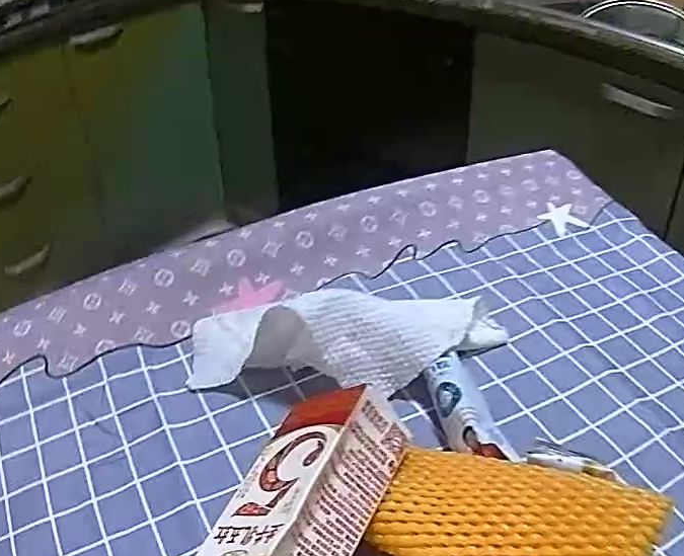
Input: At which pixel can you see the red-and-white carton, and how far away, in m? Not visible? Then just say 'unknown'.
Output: (297, 510), 0.221 meters
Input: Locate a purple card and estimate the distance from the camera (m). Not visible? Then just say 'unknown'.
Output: unknown
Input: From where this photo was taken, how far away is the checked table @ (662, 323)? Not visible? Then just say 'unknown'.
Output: I'd estimate 0.393 meters.
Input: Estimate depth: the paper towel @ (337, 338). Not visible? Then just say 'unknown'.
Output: Around 0.332 meters.
